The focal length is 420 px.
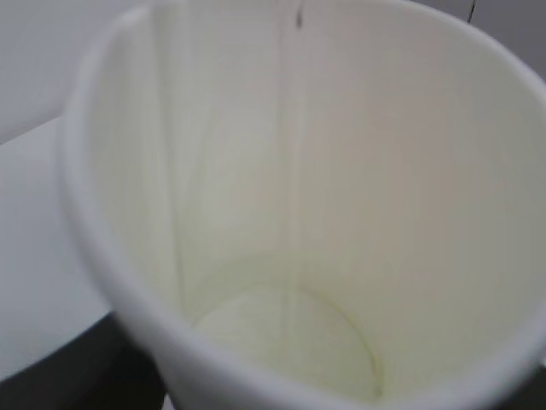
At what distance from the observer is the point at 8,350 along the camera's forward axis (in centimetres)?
25.5

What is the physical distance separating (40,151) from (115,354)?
1.367ft

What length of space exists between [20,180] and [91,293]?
0.557ft

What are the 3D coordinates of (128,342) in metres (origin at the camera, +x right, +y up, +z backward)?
(-0.028, -0.029, -0.082)

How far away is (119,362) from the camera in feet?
0.25

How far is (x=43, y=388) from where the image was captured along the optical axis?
6.7cm

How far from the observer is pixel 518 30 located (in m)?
0.73

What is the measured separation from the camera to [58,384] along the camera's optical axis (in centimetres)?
6.7

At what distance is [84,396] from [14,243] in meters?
0.32

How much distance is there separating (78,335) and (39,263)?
0.266ft

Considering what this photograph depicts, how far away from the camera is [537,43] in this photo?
2.389ft

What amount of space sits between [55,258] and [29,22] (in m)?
0.26

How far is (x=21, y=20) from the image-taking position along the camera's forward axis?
41.5 cm

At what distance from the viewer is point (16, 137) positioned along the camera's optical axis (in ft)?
1.49

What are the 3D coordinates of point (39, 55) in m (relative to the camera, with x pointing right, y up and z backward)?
(-0.245, 0.142, -0.444)

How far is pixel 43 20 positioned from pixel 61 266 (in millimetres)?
271

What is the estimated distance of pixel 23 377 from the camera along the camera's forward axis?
7.0cm

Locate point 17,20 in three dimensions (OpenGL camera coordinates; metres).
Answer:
(-0.249, 0.165, -0.411)
